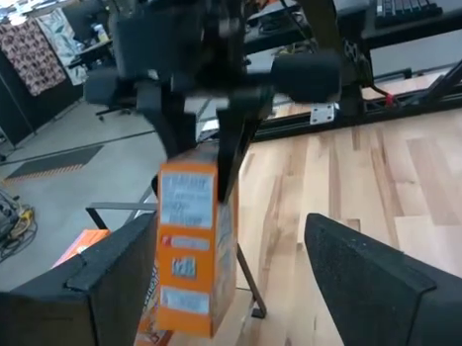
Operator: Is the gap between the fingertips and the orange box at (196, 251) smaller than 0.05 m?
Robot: no
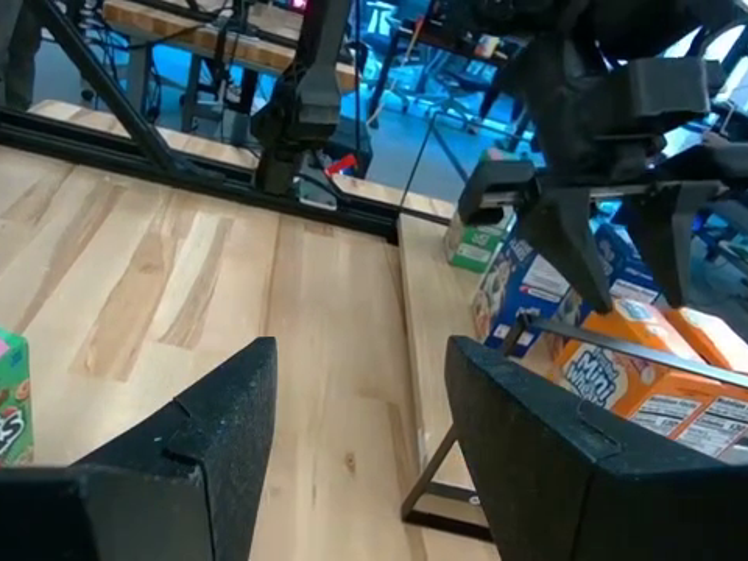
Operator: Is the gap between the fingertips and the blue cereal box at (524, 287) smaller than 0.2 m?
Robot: no
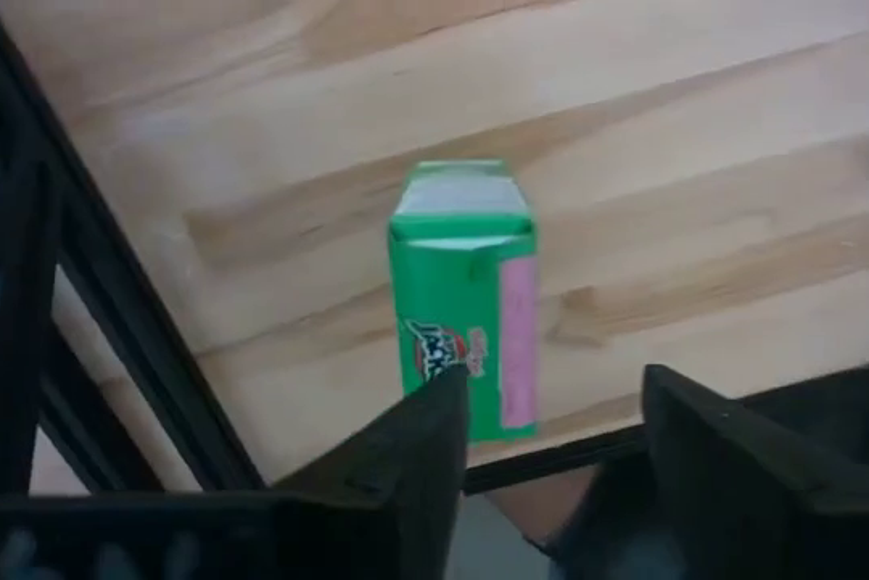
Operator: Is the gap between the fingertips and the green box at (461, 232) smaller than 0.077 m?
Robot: yes
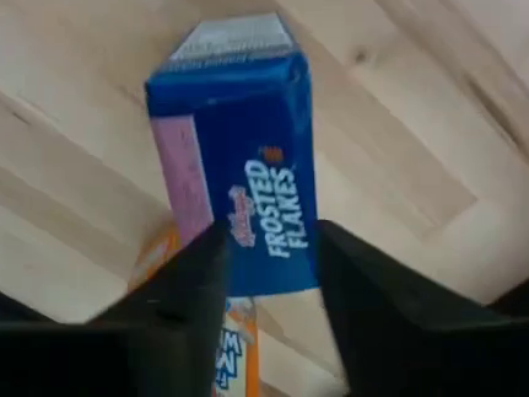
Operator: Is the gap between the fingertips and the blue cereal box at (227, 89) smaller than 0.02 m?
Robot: no
